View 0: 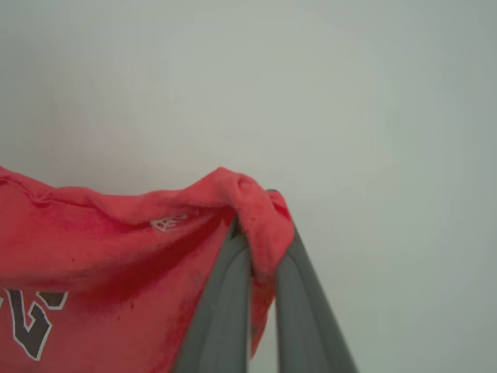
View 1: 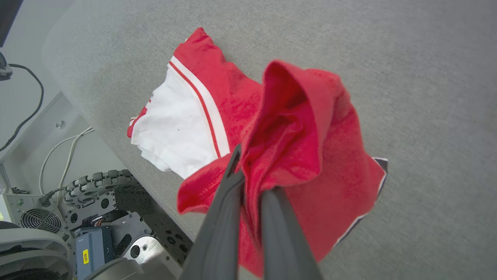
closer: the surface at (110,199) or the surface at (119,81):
the surface at (119,81)
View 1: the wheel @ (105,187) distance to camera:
477 millimetres
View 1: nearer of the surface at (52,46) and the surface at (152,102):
the surface at (152,102)
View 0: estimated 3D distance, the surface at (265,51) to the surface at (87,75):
202 millimetres
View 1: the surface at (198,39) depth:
248 millimetres
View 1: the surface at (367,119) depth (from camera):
194 millimetres
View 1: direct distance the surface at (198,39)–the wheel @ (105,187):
454 millimetres
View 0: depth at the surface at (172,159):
307 millimetres
